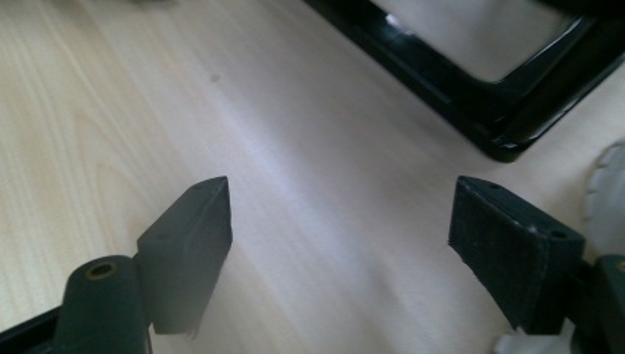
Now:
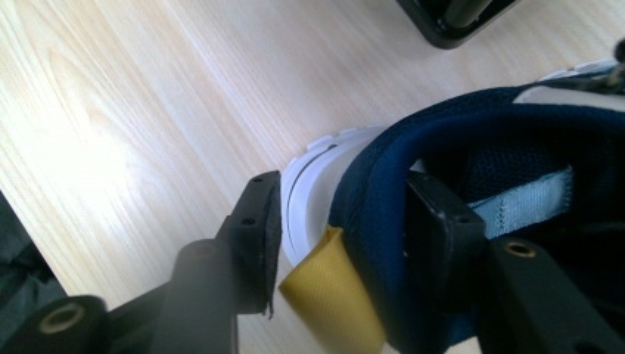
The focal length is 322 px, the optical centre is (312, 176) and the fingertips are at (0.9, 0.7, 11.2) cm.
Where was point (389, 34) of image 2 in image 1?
[450, 151]
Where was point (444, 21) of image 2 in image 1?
[505, 137]
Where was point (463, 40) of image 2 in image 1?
[521, 154]
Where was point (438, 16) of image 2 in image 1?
[499, 133]
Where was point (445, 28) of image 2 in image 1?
[507, 143]
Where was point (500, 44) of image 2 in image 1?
[551, 159]
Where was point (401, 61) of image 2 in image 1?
[467, 173]
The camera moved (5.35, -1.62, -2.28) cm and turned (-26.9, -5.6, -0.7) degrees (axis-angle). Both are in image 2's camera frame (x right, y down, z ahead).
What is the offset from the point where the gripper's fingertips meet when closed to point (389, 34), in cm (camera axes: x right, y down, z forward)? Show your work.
In image 1: (450, 151)
Lens distortion: small
Corrected for the turn = (450, 151) rotated by (26.9, 5.6, 0.7) degrees = (519, -24)
Parallax in x = 519 − 389 = 130 px
Pixels from centre = 519 − 312 = 207 px
Depth = (focal length × move right − pixels from centre × move ahead) / parallax = (322 × 5.35 − 207 × (-2.28)) / 130 = (1722.7 − (-471.96)) / 130 = 2194.66 / 130 = 16.9 cm
Right of the camera = (x − centre x) × depth / focal length = (389 − 312) × 16.9 / 322 = 4.0 cm
Down from the camera = (y − centre y) × depth / focal length = (34 − 176) × 16.9 / 322 = -7.5 cm
Offset = (right, down, depth) − fingertips = (4.0, -7.5, 16.9) − (0.9, 0.7, 11.2) = (3.1, -8.2, 5.7) cm
Would closing now pinch that exact spot? no
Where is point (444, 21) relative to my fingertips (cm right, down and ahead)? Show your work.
In image 1: (505, 137)
Lens distortion: small
Corrected for the turn = (505, 137) rotated by (26.9, 5.6, 0.7) degrees = (599, -47)
Parallax in x = 599 − 444 = 155 px
Pixels from centre = 599 − 312 = 287 px
Depth = (focal length × move right − pixels from centre × move ahead) / parallax = (322 × 5.35 − 287 × (-2.28)) / 155 = (1722.7 − (-654.36)) / 155 = 2377.06 / 155 = 15.3 cm
Right of the camera ≈ 6.4 cm
Down from the camera ≈ -7.5 cm
Offset = (right, down, depth) − fingertips = (6.4, -7.5, 15.3) − (0.9, 0.7, 11.2) = (5.5, -8.2, 4.1) cm
Would closing now pinch that exact spot? no
